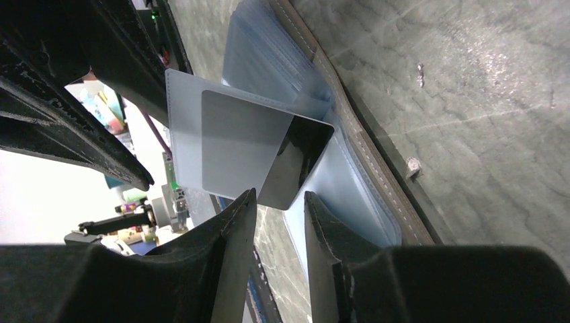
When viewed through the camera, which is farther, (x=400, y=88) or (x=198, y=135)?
(x=198, y=135)

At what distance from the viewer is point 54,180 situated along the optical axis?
99.32 inches

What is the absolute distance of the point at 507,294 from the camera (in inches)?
1.17

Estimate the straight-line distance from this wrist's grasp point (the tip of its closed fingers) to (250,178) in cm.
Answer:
1.7

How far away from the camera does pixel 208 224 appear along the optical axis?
0.097 meters

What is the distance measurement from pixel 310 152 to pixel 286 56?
0.044 m

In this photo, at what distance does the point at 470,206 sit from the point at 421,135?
0.081 ft

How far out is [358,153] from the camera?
0.113 m

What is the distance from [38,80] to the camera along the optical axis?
0.323ft

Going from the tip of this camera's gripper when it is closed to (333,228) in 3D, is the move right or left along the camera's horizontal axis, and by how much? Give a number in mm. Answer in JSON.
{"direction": "right", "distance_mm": 19}

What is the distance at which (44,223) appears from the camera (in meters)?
2.401

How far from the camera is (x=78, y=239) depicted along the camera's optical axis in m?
0.774

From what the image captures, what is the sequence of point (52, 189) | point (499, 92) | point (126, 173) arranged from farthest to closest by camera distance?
point (52, 189) > point (126, 173) > point (499, 92)

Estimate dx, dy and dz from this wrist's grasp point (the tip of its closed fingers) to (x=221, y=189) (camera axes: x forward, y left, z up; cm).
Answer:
(1.0, 3.2, 0.3)

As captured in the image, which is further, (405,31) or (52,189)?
(52,189)

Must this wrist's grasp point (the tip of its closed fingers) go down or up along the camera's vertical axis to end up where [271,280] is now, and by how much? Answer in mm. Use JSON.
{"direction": "down", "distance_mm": 94}

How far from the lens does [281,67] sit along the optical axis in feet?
0.429

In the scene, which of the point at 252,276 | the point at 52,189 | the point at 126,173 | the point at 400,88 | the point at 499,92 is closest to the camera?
the point at 499,92

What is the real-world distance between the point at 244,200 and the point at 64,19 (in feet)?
0.388

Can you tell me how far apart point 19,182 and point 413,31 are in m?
3.307

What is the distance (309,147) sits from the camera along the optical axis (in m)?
0.130

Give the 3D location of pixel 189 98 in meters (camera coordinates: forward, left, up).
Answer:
(0.119, 0.041, 0.025)

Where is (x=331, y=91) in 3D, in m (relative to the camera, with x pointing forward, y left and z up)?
(0.119, -0.017, 0.028)

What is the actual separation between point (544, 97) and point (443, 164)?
1.18 inches

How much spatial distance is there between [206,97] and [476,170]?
96 mm

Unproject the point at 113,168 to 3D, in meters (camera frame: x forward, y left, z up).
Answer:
(0.120, 0.073, -0.003)

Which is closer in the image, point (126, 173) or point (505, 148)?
point (505, 148)
